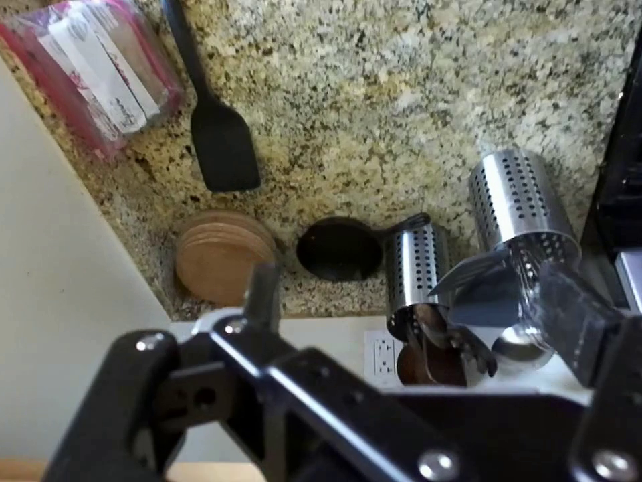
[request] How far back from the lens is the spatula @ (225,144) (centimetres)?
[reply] Approx. 75.7 centimetres
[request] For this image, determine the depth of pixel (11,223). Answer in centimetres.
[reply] Approx. 59.4 centimetres
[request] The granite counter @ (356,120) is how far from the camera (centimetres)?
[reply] Approx. 72.3 centimetres
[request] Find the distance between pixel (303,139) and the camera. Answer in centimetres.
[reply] Approx. 75.6 centimetres
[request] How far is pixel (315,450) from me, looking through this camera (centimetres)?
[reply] Approx. 8.6 centimetres
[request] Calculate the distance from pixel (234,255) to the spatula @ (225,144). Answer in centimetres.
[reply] Approx. 19.2 centimetres
